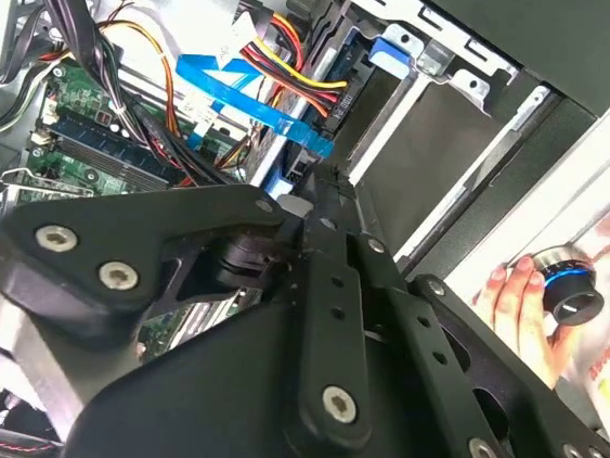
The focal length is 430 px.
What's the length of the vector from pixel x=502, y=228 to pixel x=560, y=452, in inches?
About 14.5 inches, straight-line.
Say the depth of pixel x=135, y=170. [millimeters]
331 millimeters or so.
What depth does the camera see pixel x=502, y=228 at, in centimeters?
41.7 centimeters, roughly.
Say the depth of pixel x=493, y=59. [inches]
The depth is 6.4 inches.
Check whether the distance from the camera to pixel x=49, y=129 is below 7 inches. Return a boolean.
false
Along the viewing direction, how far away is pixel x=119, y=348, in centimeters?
Depth: 7.0 centimeters.
